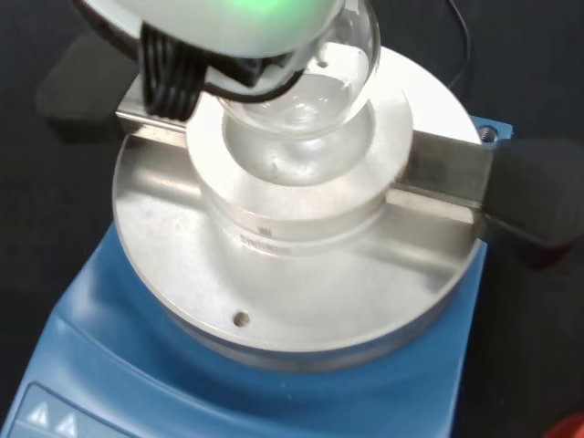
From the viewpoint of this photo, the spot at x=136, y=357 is 21.2 centimetres away.
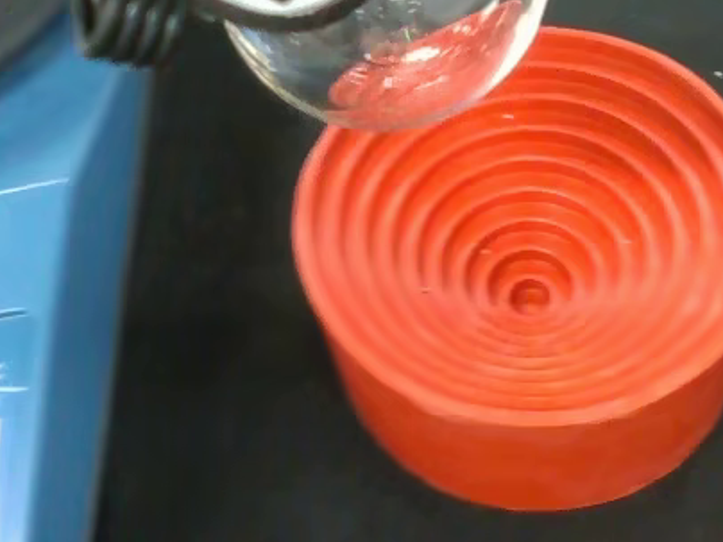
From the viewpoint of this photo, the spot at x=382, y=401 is 22.0 centimetres away.
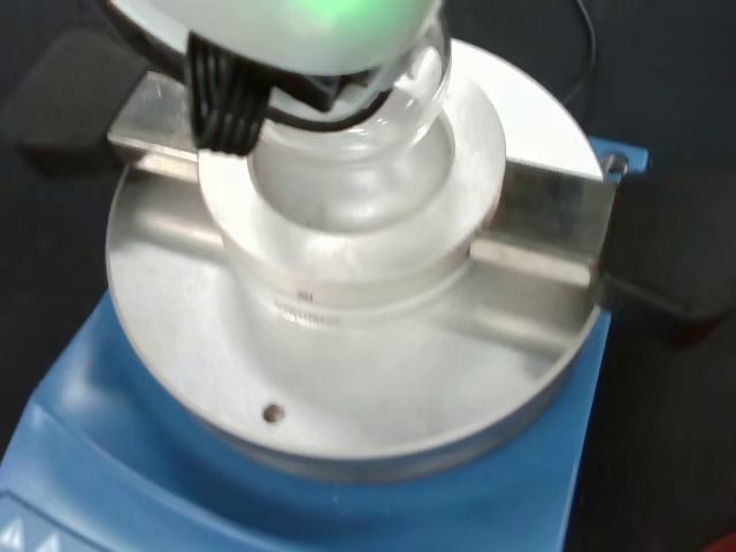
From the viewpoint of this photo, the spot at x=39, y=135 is 18.6 centimetres away.
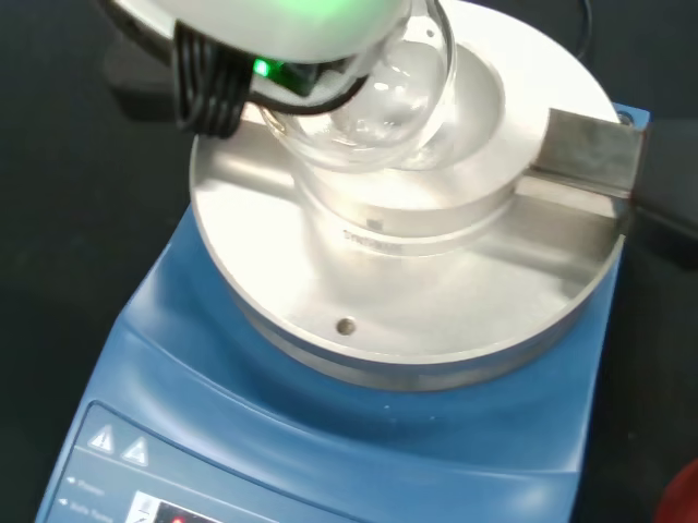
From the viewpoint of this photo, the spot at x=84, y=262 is 30.3 centimetres away.
